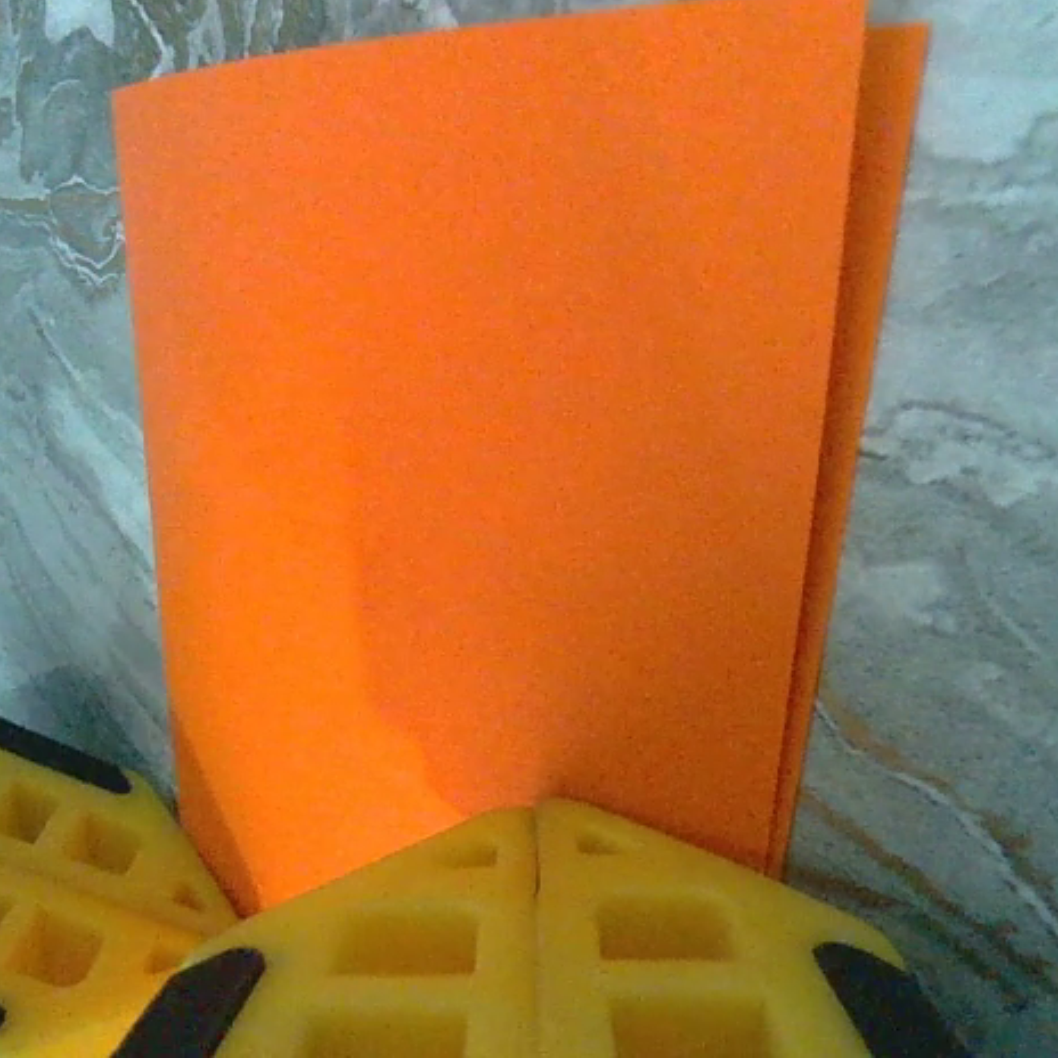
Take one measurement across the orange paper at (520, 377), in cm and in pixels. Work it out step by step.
Actual size ~ 7.3 cm
Edge pixels: (488, 28), (559, 791)
Apparent size = sqrt((559 - 488)**2 + (791 - 28)**2) = 766 px
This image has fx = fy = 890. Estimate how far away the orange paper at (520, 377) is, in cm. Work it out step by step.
Depth = focal length * actual size / apparent size = 890 * 7.3 / 766 = 8.5 cm
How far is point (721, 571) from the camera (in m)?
0.075
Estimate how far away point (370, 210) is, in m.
0.091
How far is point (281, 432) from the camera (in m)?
0.109
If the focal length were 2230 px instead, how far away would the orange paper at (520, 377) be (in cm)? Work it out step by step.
Depth = focal length * actual size / apparent size = 2230 * 7.3 / 766 = 21.3 cm
